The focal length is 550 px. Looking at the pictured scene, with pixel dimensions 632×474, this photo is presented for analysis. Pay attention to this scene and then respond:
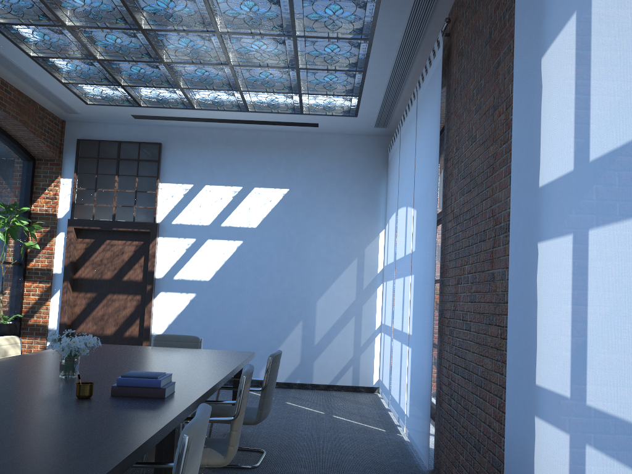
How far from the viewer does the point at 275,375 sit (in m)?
4.63

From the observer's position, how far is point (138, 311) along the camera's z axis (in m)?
8.50

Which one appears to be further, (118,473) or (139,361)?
(139,361)

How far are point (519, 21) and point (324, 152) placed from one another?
19.3 ft

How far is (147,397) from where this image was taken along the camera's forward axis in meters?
2.97

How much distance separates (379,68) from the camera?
20.1 ft

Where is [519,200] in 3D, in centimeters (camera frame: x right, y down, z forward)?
(100, -28, 268)

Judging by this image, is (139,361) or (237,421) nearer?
(237,421)

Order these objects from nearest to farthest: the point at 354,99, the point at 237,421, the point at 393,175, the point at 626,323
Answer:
the point at 626,323 < the point at 237,421 < the point at 354,99 < the point at 393,175

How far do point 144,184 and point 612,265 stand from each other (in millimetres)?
7769

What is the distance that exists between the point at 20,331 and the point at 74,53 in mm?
4459

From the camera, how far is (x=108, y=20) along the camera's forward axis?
5.38 meters

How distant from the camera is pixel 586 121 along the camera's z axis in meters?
2.03

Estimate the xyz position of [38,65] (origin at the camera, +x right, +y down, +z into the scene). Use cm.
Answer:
(-331, -231, 653)

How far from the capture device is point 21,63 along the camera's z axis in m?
6.50

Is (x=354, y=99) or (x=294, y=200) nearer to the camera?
(x=354, y=99)

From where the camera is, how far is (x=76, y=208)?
853 cm

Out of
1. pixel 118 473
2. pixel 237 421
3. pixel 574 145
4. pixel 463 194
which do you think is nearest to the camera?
pixel 118 473

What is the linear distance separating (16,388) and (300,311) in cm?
556

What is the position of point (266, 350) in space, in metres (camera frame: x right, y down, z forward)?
(-0.75, 1.41, 8.39)

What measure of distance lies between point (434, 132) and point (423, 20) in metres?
1.06

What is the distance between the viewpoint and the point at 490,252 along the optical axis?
334cm

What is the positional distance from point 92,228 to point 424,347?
19.1 ft
